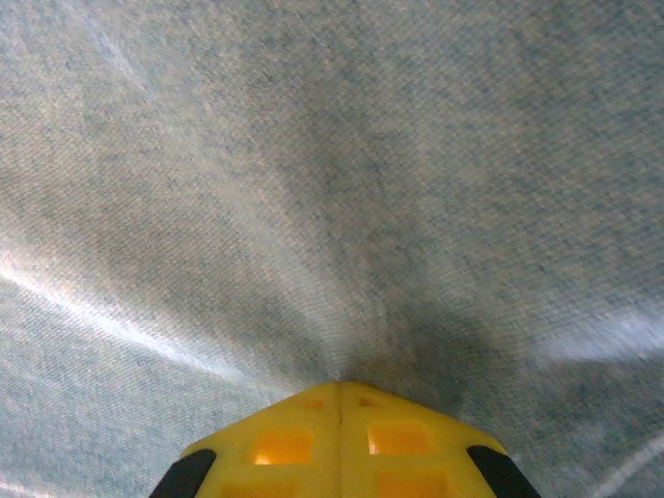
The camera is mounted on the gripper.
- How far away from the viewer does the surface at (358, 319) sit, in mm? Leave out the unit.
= 86
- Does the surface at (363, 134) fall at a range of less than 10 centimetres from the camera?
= Yes
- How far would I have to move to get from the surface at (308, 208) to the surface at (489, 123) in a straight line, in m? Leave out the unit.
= 0.036
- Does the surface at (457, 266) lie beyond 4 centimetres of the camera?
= Yes
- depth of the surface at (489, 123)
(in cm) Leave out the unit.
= 6.6
